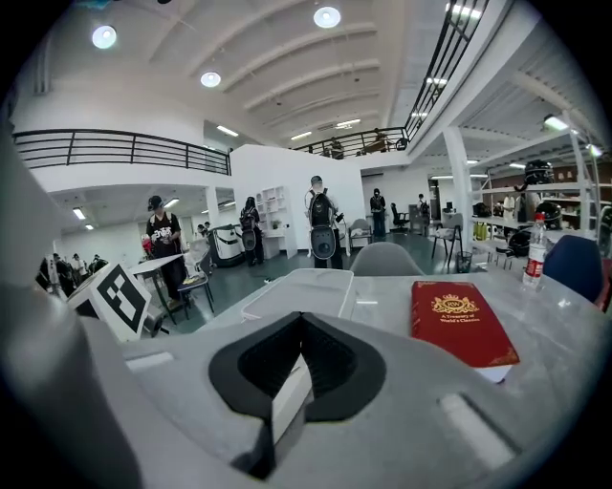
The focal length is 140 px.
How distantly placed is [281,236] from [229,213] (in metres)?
4.101

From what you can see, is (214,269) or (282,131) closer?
(214,269)

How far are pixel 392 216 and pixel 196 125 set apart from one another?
24.148 ft

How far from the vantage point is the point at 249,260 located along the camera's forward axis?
3.448 meters

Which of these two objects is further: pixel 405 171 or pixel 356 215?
pixel 405 171

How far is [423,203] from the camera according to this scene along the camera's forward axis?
4.075 meters

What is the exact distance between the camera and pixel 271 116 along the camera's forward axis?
544.9cm

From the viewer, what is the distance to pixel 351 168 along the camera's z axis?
10.047ft

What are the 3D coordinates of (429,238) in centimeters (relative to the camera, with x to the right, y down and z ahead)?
(376.7, -10.4, 347.8)

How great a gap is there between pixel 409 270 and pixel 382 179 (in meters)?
5.166

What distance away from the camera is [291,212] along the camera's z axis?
12.405ft

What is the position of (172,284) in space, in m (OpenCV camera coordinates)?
(-1.980, 0.647, 1.718)

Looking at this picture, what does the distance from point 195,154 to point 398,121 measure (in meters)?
7.889

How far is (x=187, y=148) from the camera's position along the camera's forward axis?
9.922ft

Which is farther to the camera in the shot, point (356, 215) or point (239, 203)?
point (239, 203)

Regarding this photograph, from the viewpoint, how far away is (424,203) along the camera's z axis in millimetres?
4057

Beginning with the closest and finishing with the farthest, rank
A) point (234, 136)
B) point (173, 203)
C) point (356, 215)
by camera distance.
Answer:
point (356, 215)
point (173, 203)
point (234, 136)

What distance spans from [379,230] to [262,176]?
4.038m

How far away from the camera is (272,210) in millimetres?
3895

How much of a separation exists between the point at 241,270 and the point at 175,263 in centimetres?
148.9

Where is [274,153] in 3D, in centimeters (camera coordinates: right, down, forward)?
(-75.3, -241.2, 354.3)

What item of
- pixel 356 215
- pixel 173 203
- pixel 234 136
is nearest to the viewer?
pixel 356 215

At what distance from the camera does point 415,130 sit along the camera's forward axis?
3182 mm
